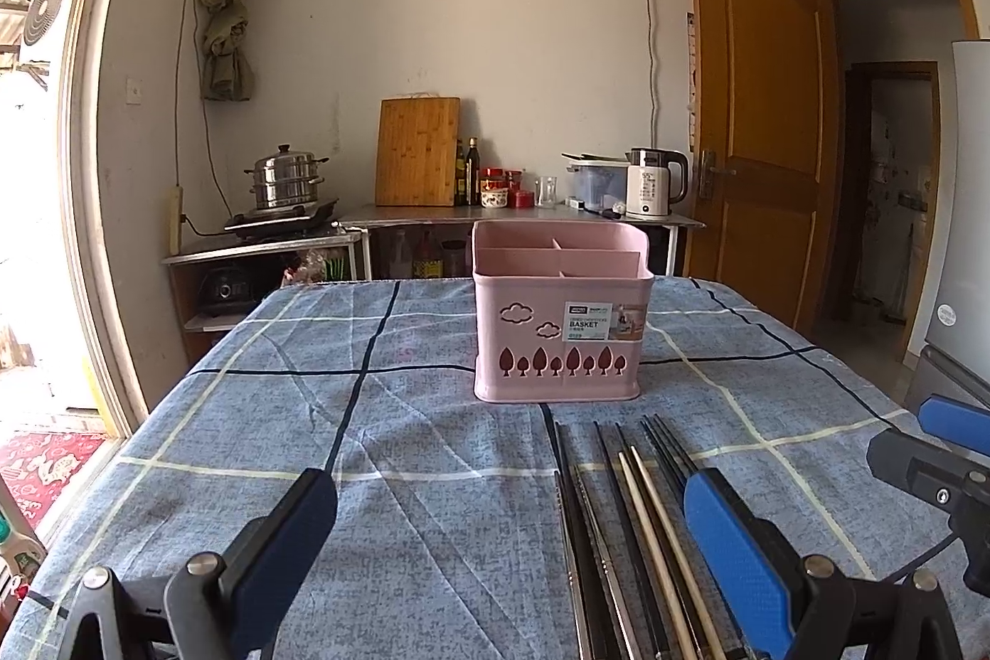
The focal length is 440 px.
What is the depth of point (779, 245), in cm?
150.9
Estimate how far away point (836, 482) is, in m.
0.247
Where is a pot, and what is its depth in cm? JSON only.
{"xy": [286, 178], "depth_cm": 123.0}
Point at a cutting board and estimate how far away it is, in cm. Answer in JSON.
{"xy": [421, 126], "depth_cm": 147.8}
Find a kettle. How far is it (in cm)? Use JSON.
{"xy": [650, 178], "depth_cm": 126.3}
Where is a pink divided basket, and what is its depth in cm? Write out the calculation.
Location: (559, 290)
Edges: (477, 311), (647, 308)
Apparent span = √((647 − 477)² + (311 − 308)²) = 170 px
Actual span ≈ 13.7 cm
Depth = focal length × actual span / apparent span = 440 × 13.7 / 170 = 35.5 cm
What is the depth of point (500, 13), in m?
1.358
